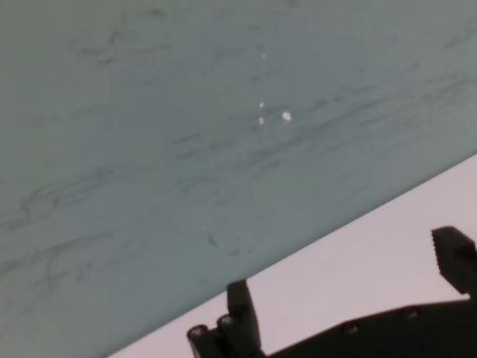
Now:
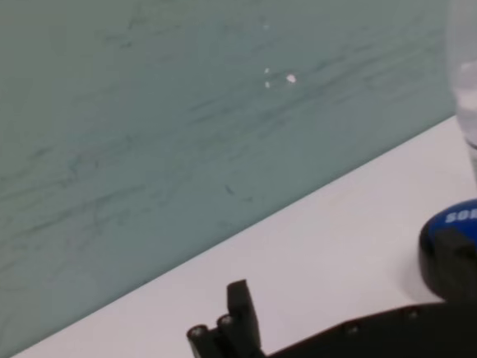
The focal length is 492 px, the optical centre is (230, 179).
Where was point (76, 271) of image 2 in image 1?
[19, 340]
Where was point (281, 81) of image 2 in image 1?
[276, 118]
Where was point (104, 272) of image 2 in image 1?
[55, 342]
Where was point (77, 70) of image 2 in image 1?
[42, 86]
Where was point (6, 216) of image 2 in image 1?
out of view
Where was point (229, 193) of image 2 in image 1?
[213, 245]
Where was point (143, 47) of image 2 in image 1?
[124, 66]
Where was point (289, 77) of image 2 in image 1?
[284, 115]
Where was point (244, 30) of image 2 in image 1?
[239, 58]
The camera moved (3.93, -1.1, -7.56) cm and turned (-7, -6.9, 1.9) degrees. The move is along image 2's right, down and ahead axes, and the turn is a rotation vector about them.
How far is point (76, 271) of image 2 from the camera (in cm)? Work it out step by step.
Match in image 1: (19, 340)
Lens distortion: small
Without the rotation = (19, 340) rotated by (7, 6.9, -1.9) degrees = (95, 276)
Parallax in x = 95 - 76 = 19 px
Pixels from centre = 95 - 230 = -135 px
Depth = (focal length × move right - pixels from centre × move ahead) / parallax = (492 × 3.93 - (-135) × (-7.56)) / 19 = (1933.56 - 1020.6) / 19 = 912.96 / 19 = 48.1 cm
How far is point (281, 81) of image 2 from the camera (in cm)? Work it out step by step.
Match in image 1: (276, 118)
Lens distortion: small
Without the rotation = (276, 118) rotated by (7, 6.9, -1.9) degrees = (335, 51)
Parallax in x = 335 - 281 = 54 px
Pixels from centre = 335 - 230 = 105 px
Depth = (focal length × move right - pixels from centre × move ahead) / parallax = (492 × 3.93 - 105 × (-7.56)) / 54 = (1933.56 - (-793.8)) / 54 = 2727.36 / 54 = 50.5 cm
